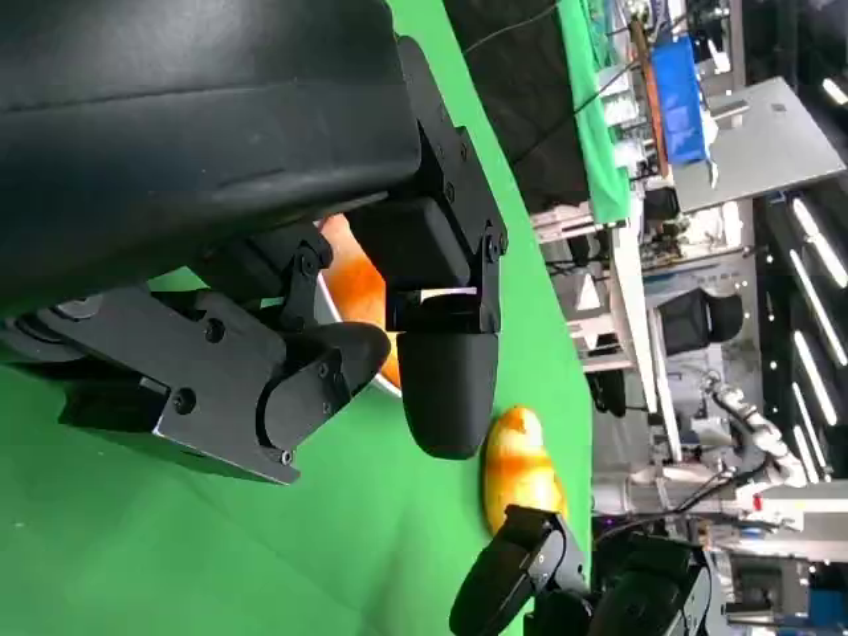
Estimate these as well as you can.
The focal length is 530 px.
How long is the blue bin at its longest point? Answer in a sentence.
It measures roughly 23.5 cm.
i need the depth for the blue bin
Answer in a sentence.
The blue bin sits about 99.0 cm away.
